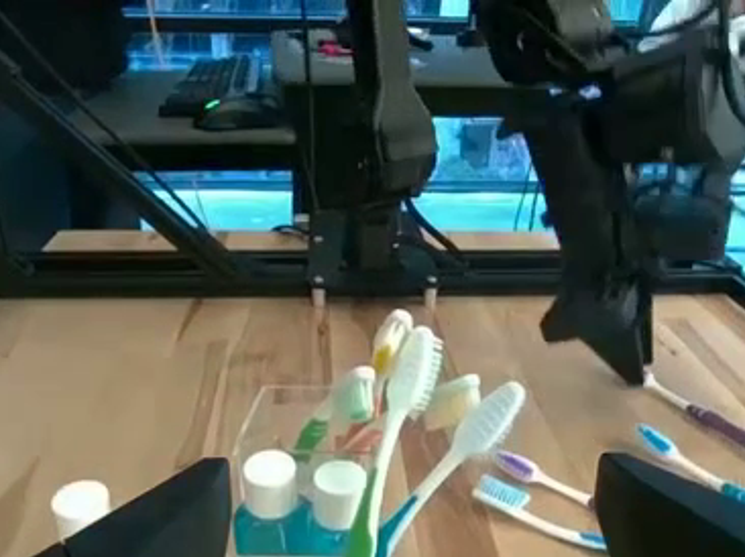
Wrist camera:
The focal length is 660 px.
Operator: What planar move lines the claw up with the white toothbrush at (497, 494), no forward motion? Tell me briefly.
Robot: Roughly 2.7 inches right and 6.2 inches down.
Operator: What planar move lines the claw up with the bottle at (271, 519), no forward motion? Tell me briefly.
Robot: Roughly 1.9 inches left and 4.0 inches down.
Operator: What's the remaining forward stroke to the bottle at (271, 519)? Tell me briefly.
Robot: 5.5 inches forward.
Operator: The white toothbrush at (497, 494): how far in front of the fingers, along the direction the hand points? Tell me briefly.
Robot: Still 9.7 inches.
